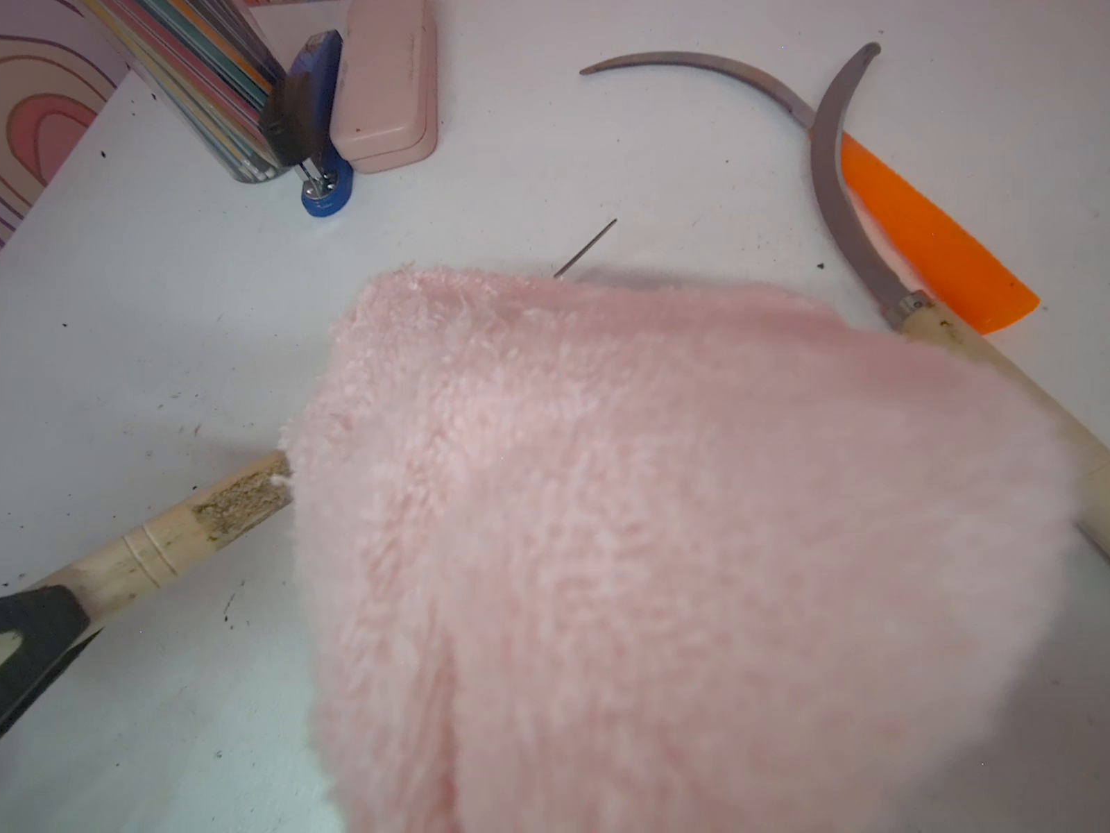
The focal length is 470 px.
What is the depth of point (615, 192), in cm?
29.7
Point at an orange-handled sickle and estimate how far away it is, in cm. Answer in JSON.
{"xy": [957, 267], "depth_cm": 21.8}
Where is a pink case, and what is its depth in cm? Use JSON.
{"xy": [383, 119], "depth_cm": 32.2}
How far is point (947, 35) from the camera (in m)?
0.288
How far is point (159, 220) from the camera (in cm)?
38.4
